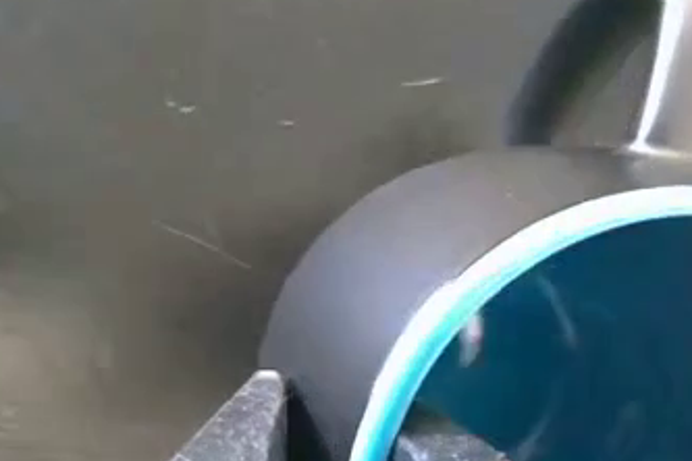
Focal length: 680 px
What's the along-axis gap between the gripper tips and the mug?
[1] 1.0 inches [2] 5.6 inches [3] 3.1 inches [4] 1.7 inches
1
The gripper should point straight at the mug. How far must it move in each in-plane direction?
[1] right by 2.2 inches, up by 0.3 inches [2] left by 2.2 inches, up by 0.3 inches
1
